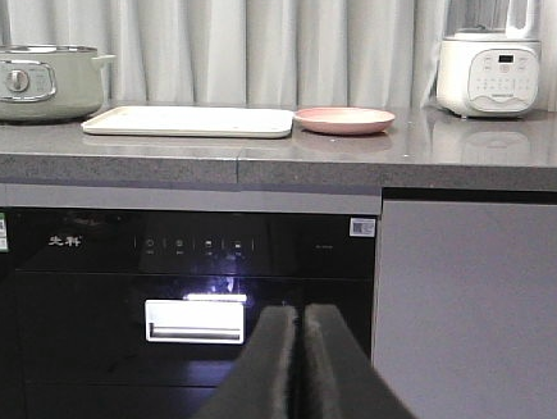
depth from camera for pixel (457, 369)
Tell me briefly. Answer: Somewhere near 1.07 meters.
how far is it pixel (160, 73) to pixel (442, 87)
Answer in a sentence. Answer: It's about 0.70 meters.
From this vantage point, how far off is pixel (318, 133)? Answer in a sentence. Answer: Pixel (318, 133) sits about 1.18 meters away.
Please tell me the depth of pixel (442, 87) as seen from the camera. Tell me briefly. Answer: 1.45 meters, roughly.
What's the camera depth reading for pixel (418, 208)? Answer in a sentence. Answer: I'd estimate 0.99 meters.
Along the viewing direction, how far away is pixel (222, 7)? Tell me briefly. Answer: 1.53 meters, roughly.
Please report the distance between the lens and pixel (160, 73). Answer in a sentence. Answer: Pixel (160, 73) sits about 1.61 meters away.
